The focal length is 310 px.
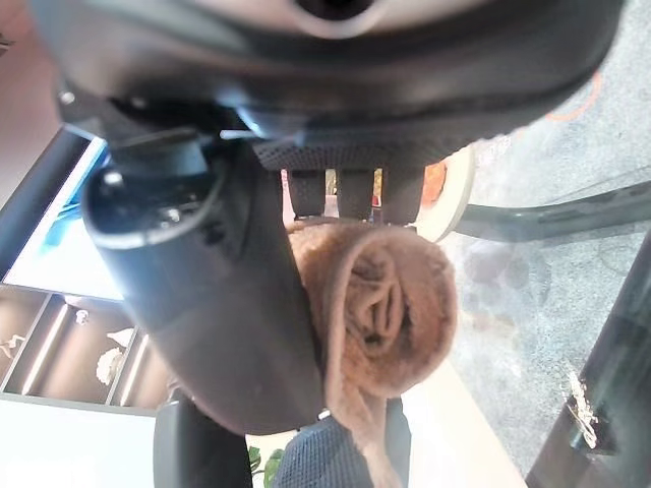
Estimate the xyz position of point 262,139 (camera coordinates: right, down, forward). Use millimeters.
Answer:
(-12, -23, 62)

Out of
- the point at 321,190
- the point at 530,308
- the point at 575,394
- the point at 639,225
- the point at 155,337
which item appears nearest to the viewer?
the point at 155,337

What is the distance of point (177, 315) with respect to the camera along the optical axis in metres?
0.06

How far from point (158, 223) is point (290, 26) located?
3.6 centimetres

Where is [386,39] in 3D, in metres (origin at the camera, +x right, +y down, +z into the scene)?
(0.008, -0.028, 0.040)

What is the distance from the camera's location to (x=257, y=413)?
82 millimetres

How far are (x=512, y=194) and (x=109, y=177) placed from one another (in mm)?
980

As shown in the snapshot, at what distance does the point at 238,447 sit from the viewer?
0.541 feet

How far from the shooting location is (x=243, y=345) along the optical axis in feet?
0.22

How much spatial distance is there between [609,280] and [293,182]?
0.72 meters

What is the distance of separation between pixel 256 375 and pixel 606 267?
0.75 meters

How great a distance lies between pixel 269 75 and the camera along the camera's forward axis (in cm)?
4.3

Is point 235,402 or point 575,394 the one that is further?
point 575,394

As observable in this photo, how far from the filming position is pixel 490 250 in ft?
2.86

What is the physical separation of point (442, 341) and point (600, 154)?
32.18 inches

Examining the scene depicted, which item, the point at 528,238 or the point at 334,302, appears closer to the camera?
the point at 334,302

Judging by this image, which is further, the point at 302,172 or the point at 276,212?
the point at 302,172

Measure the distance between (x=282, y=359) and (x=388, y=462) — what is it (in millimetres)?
80

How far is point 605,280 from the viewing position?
57.9cm

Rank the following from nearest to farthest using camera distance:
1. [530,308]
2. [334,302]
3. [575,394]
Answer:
[334,302], [575,394], [530,308]

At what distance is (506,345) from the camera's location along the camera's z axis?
30.42 inches

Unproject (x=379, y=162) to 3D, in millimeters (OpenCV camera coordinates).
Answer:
(14, -23, 75)

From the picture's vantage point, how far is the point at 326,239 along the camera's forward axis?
3.55 inches
